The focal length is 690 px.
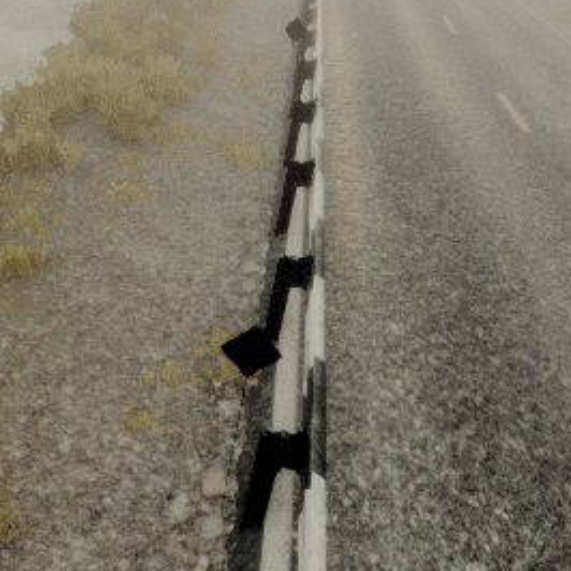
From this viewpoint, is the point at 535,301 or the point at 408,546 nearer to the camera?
the point at 408,546

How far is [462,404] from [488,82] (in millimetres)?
10507

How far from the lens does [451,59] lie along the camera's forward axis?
51.3 feet

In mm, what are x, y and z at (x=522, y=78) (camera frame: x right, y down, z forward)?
(4782, -4097, 15179)

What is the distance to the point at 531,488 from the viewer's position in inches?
180

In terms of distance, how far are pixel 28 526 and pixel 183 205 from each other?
4761mm

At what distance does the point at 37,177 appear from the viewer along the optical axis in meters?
7.96

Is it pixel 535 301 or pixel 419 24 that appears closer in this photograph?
pixel 535 301

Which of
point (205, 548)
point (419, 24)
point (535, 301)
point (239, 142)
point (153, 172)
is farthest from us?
point (419, 24)

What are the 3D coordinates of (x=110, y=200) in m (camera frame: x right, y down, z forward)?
(-1.97, -0.90, 7.75)

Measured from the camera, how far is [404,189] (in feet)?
29.1

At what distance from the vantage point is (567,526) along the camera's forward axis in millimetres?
4305

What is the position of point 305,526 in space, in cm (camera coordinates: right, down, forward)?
(9, 117, 319)

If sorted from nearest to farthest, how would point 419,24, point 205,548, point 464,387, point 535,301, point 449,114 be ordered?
1. point 205,548
2. point 464,387
3. point 535,301
4. point 449,114
5. point 419,24

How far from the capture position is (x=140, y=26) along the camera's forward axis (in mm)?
14897

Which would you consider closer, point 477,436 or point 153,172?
point 477,436

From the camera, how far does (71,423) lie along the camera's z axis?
4.63 metres

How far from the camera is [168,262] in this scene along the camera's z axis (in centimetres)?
679

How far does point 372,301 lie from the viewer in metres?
6.42

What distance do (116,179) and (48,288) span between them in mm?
2565

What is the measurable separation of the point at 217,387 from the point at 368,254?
2.65m

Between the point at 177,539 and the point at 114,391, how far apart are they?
144 cm
